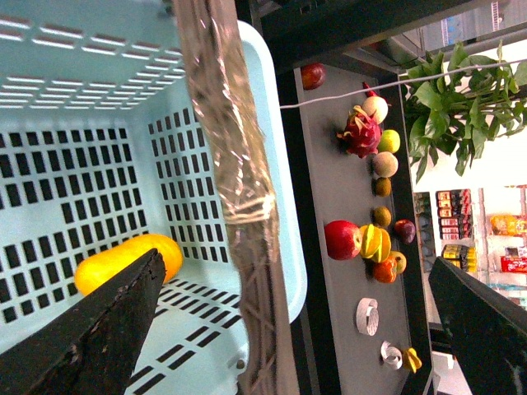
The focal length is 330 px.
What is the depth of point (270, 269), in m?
0.099
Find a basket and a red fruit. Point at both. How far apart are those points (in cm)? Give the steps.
Basket: at (107, 160), depth ≈ 38.3 cm
Red fruit: at (342, 234), depth ≈ 78.1 cm
Gap across the image ≈ 39.2 cm
Depth gap = 78.1 − 38.3 = 39.8 cm
Distance = √(gap across the image² + depth gap²) = √(39.2² + 39.8²) = 55.9 cm
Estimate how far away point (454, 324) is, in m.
0.088
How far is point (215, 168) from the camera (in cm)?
9.6
